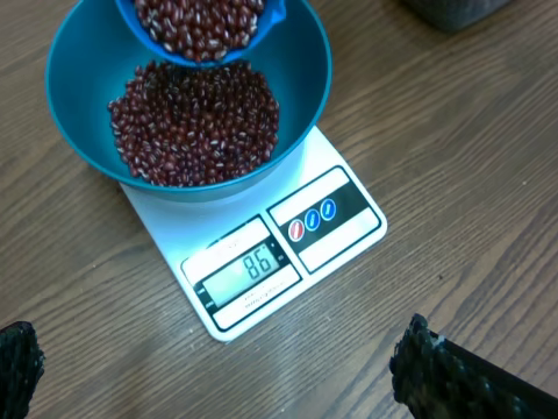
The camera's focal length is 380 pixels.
Prompt: My hand camera: how far up or down to the bowl at (98, 51) from my aim in millimeters? No need to be exact.
Response: 56 millimeters up

Prompt: how far forward along the gripper's axis is the display at (255, 263) relative to the finger tips
Use millimeters. No need to be exact.
Response: 152 millimeters

Prompt: Whether the display at (255, 263) is to the gripper's right.
Response: Yes

Prompt: Determine the axial distance between the fingertips and the bowl at (98, 51). Use millimeters. No need to be exact.
Response: 210 millimeters

